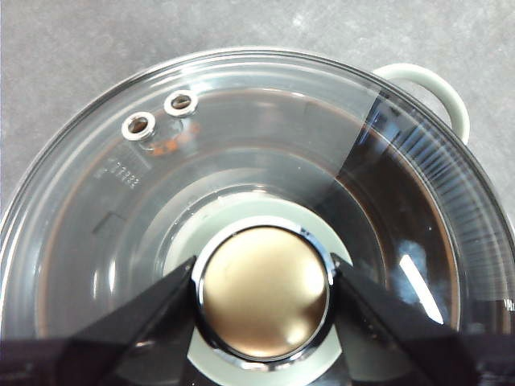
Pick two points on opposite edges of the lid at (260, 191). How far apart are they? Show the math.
Real size: about 21.2 cm
Endpoints: (17, 194), (491, 189)
Size in pixels = sqrt((491 - 17)^2 + (194 - 189)^2) = 474 px
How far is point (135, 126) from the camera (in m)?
0.175
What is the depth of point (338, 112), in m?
0.186
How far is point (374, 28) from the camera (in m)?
0.358
